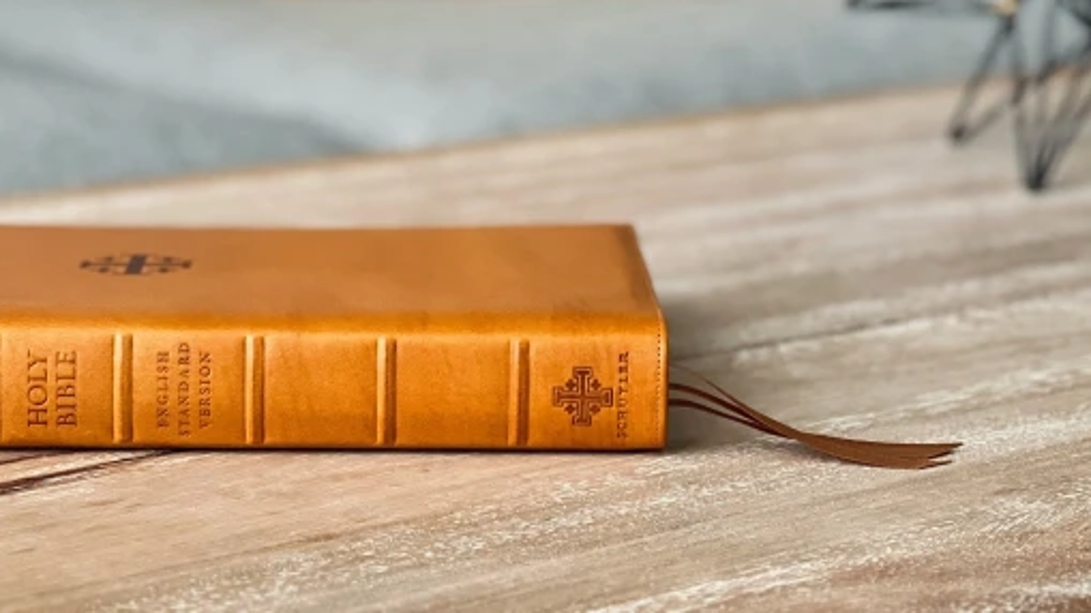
### The length of the cross emblem on book cover at (x=136, y=264) is what? Answer in a sentence.
Measured along its longest side, the cross emblem on book cover at (x=136, y=264) is about 0.030 meters.

### Length of the straight line joining the cross emblem on book cover at (x=136, y=264) and the tan ribbon at (x=804, y=438)? Answer in a sentence.
The tan ribbon at (x=804, y=438) lies at a distance from the cross emblem on book cover at (x=136, y=264) of about 0.186 meters.

### Now find how far the book spine at (x=228, y=386) is from the tan leather book cover at (x=247, y=339). Answer in a sentence.
Taking depth into account, the tan leather book cover at (x=247, y=339) and the book spine at (x=228, y=386) are 0.013 meters apart.

### What depth would a depth sensor at the camera report for the cross emblem on book cover at (x=136, y=264)? Answer in a sentence.
The cross emblem on book cover at (x=136, y=264) appears at a camera distance of 0.772 meters.

